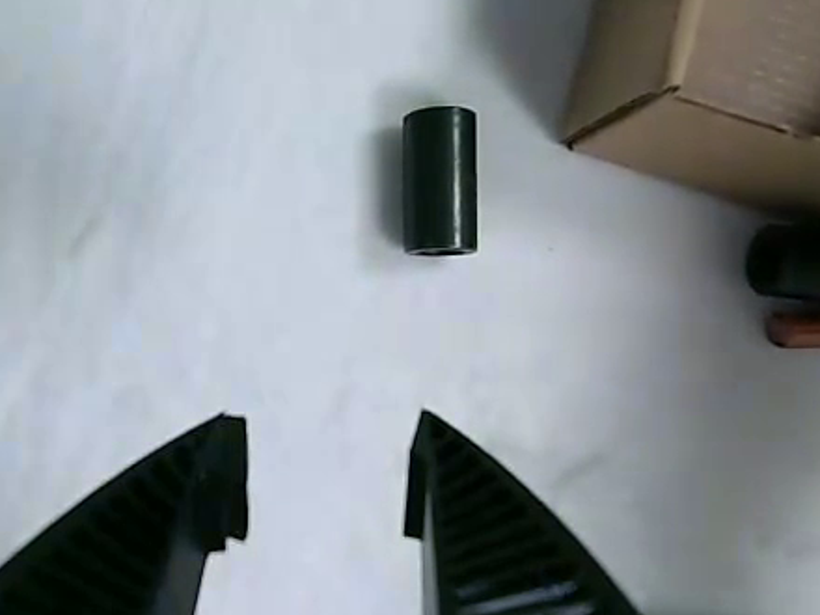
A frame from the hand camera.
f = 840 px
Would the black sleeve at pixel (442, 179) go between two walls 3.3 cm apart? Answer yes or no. yes
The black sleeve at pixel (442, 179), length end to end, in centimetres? 3.7 cm
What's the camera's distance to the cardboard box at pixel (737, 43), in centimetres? 24.7 cm
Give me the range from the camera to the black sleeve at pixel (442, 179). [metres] 0.211 m
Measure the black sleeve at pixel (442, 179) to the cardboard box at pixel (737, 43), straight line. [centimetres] 10.9 cm
